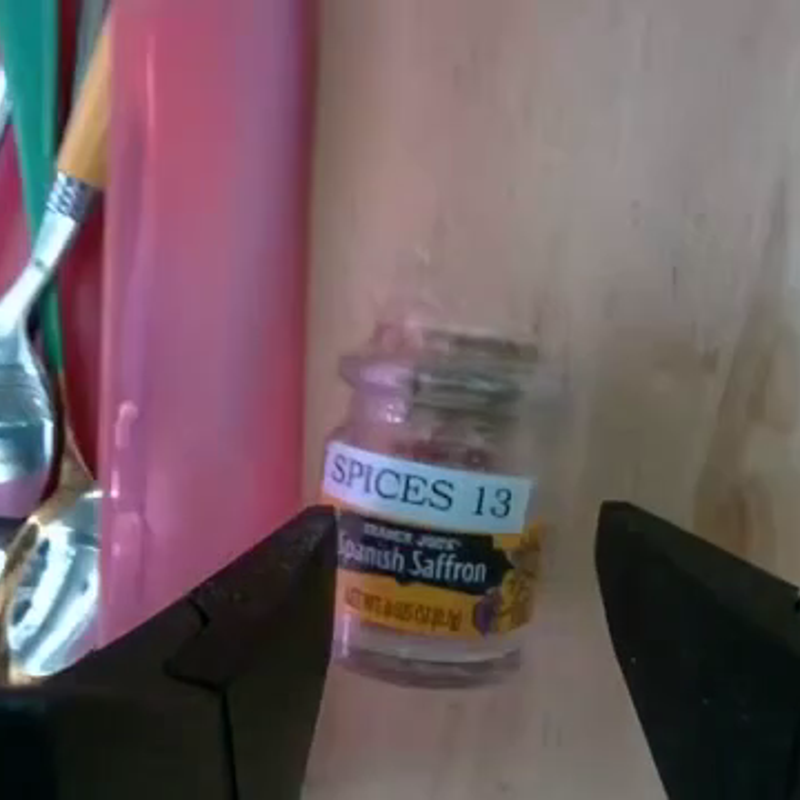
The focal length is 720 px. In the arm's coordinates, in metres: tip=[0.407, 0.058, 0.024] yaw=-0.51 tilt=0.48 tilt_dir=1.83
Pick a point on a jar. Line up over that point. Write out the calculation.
Jar: pixel (432, 536)
Spot straight below the gripper: (468, 532)
Gap right in the picture ≈ -0.005 m
Gap up in the picture ≈ -0.001 m
Picture right, in the arm's axes = (cos(yaw), sin(yaw)) = (cos(-0.51), sin(-0.51)) = (0.873, -0.488)
Picture up, in the arm's axes = (-sin(yaw), cos(yaw)) = (0.488, 0.873)
Move = gap right × picture right + gap up × picture up = -0.005 × (0.873, -0.488) + (-0.001) × (0.488, 0.873) = (-0.005, 0.002) m
New position = tip + move = (0.407, 0.058) + (-0.005, 0.002) = (0.402, 0.060) m
Distance to move = √((-0.005)² + 0.002²) = 0.005 m
Already lined up (within 0.02 m)? 0.005 < 0.02, so yes
